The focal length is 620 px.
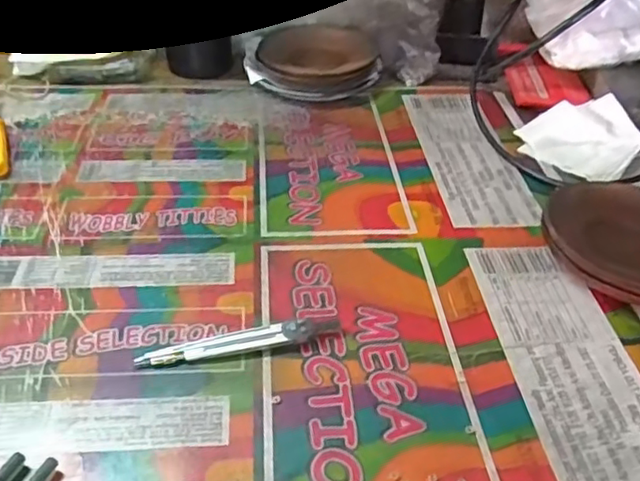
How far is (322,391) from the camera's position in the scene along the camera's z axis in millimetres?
328

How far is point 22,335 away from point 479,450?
0.825ft

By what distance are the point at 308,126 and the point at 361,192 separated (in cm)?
10.7

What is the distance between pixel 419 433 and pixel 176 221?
0.222 metres

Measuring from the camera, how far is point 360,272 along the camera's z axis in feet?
1.316

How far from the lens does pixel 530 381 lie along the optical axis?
0.339 m

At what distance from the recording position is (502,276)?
405 mm

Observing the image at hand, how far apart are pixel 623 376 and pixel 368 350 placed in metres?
0.141

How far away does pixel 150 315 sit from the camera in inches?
14.31

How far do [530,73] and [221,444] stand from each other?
0.510 m

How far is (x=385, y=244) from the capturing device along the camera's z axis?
0.426 m

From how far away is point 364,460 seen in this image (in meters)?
0.296

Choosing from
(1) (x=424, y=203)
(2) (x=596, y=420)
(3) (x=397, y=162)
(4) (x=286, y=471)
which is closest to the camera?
(4) (x=286, y=471)

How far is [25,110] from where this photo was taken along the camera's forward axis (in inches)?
21.41

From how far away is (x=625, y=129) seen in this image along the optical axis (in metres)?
0.544

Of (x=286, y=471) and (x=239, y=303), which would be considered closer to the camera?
(x=286, y=471)

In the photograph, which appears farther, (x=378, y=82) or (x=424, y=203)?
(x=378, y=82)

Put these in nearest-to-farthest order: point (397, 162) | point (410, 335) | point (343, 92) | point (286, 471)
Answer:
point (286, 471) < point (410, 335) < point (397, 162) < point (343, 92)

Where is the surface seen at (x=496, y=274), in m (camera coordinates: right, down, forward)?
(0.115, 0.022, 0.406)

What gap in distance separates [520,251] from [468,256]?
0.119ft

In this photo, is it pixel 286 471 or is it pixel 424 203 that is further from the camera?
pixel 424 203

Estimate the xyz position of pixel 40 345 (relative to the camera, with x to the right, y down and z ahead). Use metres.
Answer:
(-0.153, 0.057, 0.342)

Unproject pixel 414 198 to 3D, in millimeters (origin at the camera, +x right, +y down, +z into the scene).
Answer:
(71, -32, 470)
